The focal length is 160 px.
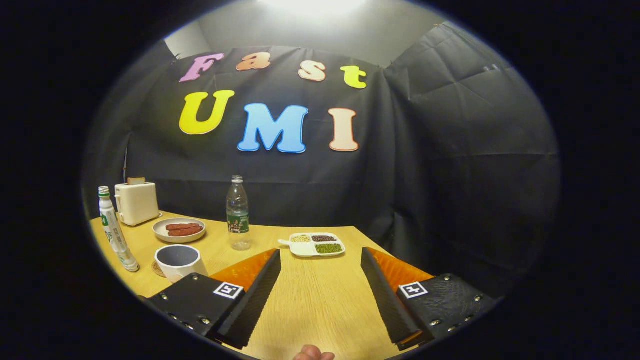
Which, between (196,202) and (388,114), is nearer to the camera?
(196,202)

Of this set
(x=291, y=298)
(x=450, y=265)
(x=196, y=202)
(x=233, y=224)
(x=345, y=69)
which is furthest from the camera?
(x=345, y=69)

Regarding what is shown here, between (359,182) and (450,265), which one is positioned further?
(359,182)

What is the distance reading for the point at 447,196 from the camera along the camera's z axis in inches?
22.90

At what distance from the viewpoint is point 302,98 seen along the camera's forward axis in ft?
2.413

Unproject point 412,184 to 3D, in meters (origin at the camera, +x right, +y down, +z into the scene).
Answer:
(0.450, -0.010, 0.772)

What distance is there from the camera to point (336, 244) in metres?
0.444

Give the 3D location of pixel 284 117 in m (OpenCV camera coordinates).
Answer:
(-0.201, -0.386, 0.722)

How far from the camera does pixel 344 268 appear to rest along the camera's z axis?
1.146 feet

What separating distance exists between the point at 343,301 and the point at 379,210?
0.731 m

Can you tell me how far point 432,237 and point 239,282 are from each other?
2.714 feet

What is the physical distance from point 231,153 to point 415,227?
101.0 cm

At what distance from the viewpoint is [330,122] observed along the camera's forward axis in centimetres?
78.7

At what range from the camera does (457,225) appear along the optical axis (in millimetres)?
513

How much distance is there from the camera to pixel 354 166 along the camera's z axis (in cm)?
83.7

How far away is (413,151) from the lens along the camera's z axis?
75.0 cm

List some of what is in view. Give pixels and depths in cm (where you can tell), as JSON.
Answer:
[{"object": "table", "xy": [315, 300], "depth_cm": 22.3}, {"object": "coaster", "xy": [158, 269]}]

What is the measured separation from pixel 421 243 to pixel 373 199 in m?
0.393
